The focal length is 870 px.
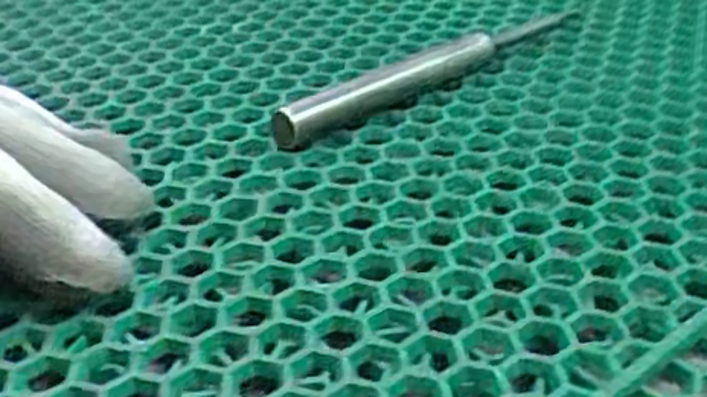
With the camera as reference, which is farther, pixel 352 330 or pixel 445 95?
pixel 445 95

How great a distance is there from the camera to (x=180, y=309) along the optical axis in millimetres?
192

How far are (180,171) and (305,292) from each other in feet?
0.217

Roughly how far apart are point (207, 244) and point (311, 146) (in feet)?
0.161

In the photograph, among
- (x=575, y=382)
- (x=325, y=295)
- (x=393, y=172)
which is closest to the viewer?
(x=575, y=382)

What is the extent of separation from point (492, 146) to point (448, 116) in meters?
0.021

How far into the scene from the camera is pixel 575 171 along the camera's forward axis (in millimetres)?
241

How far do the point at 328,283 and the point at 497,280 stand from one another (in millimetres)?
39

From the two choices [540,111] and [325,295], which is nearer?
[325,295]

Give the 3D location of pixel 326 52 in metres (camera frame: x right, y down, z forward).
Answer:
(-0.009, -0.051, 0.307)

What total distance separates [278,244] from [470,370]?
60 millimetres

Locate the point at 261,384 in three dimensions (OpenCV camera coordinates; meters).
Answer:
(-0.018, 0.037, 0.174)

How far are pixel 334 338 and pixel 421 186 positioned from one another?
0.209ft

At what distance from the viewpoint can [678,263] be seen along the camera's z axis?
20.3 centimetres

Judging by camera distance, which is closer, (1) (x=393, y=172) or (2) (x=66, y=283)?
(2) (x=66, y=283)

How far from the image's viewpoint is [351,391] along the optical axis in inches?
6.74

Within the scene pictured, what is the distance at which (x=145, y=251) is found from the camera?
210mm

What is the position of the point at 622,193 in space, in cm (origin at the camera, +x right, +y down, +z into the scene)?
(7.1, -0.1, 23.0)

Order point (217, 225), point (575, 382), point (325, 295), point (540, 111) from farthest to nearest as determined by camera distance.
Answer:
1. point (540, 111)
2. point (217, 225)
3. point (325, 295)
4. point (575, 382)

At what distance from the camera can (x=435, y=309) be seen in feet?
0.631

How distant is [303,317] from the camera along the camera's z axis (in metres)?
0.191

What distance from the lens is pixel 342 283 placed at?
0.655 ft

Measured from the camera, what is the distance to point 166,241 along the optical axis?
0.215m
